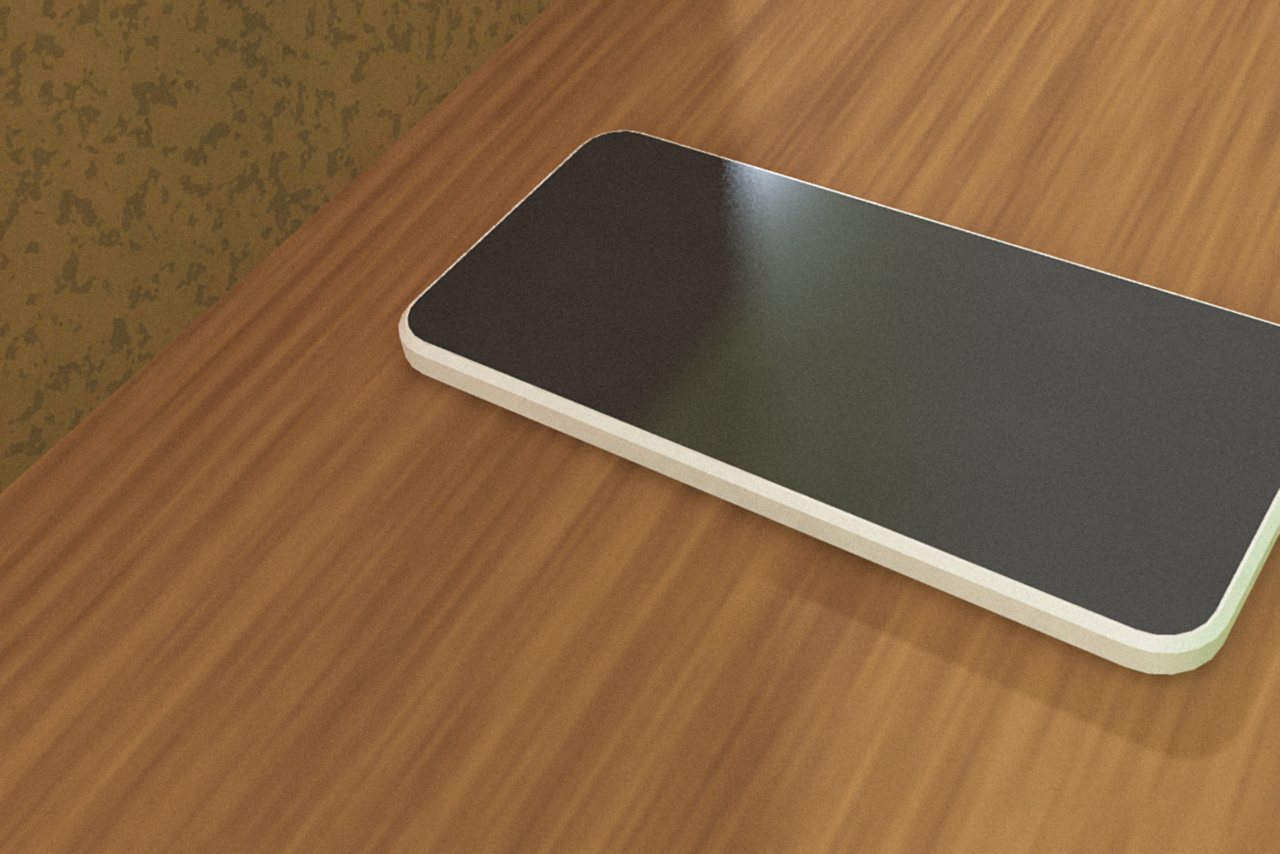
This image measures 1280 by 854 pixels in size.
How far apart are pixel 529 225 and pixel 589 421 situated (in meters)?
0.06

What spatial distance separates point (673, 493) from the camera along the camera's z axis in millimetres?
264

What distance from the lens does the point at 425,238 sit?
0.32 meters

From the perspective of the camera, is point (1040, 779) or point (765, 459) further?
point (765, 459)

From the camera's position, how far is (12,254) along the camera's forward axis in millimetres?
268

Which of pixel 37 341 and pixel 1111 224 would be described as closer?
pixel 37 341

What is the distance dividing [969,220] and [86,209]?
16.2cm

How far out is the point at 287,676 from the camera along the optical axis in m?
0.25

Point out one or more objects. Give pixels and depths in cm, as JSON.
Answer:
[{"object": "phone", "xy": [885, 388], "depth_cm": 26.4}]

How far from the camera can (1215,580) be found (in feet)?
0.75

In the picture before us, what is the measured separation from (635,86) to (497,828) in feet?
0.60

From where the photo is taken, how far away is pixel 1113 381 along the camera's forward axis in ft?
0.85

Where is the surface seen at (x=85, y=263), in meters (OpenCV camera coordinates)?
(-0.098, -0.029, 0.282)

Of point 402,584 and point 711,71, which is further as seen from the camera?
point 711,71

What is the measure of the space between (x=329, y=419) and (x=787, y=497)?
0.09 m

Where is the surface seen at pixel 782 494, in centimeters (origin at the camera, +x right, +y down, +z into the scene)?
(2.2, 1.1, 25.1)

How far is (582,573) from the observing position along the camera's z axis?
0.834ft

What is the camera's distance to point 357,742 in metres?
0.24
